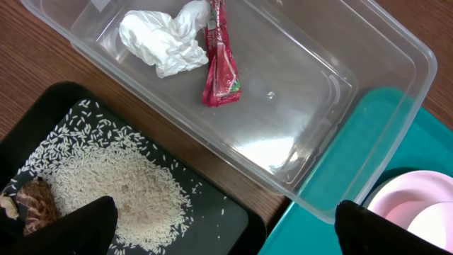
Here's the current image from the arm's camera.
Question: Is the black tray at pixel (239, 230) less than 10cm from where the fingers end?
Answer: No.

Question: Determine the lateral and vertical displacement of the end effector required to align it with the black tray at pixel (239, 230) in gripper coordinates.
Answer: Right: 1.5cm, down: 16.2cm.

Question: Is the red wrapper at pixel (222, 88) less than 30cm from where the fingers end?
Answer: Yes.

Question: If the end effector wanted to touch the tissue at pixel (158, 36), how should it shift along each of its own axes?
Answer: Left: 6.6cm, up: 5.5cm, forward: 16.5cm.

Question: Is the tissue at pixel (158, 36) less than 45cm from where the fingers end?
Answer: Yes.

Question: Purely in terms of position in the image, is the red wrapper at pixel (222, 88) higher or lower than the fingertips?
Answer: Higher.

